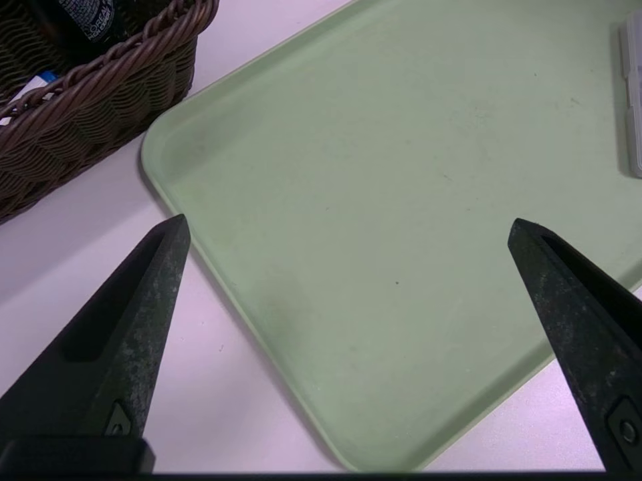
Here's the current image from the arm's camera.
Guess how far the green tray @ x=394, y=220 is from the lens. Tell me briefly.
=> The camera is 28.0 cm from the green tray @ x=394, y=220.
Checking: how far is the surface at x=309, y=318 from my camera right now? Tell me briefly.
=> Maybe 26.2 cm.
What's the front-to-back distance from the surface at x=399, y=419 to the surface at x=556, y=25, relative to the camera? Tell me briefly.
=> Estimated 7.8 cm.
